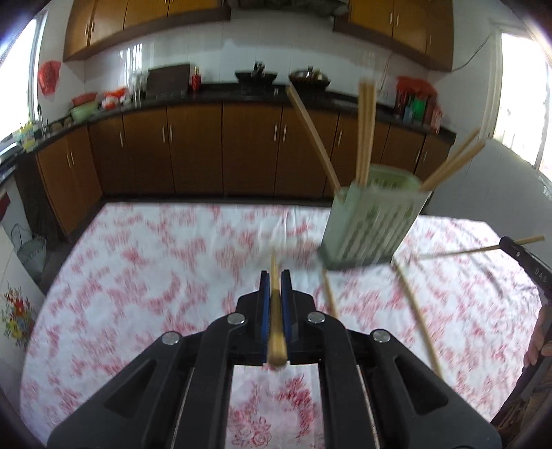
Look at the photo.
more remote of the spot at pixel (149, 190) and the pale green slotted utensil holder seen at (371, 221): the spot at pixel (149, 190)
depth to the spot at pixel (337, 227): 27.2 cm
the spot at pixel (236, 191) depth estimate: 154.3 cm
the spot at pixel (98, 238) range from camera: 29.5 cm
